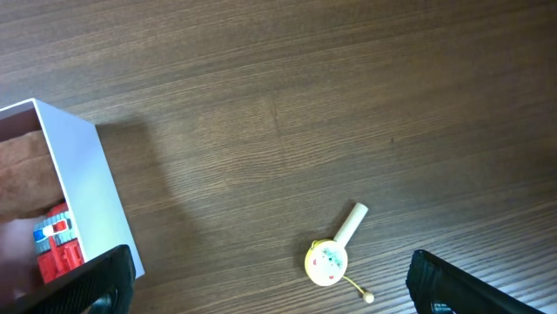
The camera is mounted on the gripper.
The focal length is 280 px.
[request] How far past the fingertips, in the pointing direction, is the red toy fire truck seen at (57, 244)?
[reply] 125 mm forward.
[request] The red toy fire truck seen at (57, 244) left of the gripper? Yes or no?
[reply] Yes.
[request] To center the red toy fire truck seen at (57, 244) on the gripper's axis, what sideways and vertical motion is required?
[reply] 200 mm left and 108 mm down.
